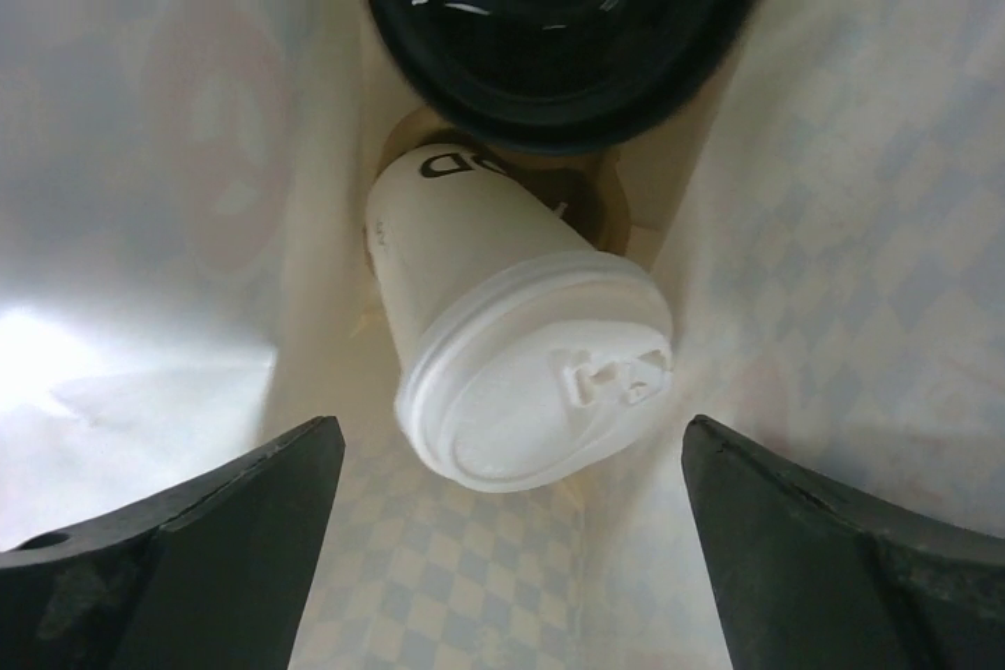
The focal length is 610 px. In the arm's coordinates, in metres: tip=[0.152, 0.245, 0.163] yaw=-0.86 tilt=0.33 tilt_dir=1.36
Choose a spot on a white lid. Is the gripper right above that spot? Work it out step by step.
White lid: pixel (538, 380)
Spot straight below the gripper: (520, 379)
Gap right in the image ~ 0.004 m
Gap up in the image ~ -0.003 m
Image right, in the arm's axes = (cos(yaw), sin(yaw)) = (cos(-0.86), sin(-0.86)) = (0.652, -0.758)
Image up, in the arm's axes = (-sin(yaw), cos(yaw)) = (0.758, 0.652)
Move = gap right * image right + gap up * image up = 0.004 * (0.652, -0.758) + (-0.003) * (0.758, 0.652) = (0.000, -0.005) m
Target = tip + move = (0.152, 0.245) + (0.000, -0.005) = (0.152, 0.240) m
Distance to move = sqrt(0.000**2 + (-0.005)**2) = 0.005 m
Lined up (within 0.02 m)? 0.005 < 0.02, so yes
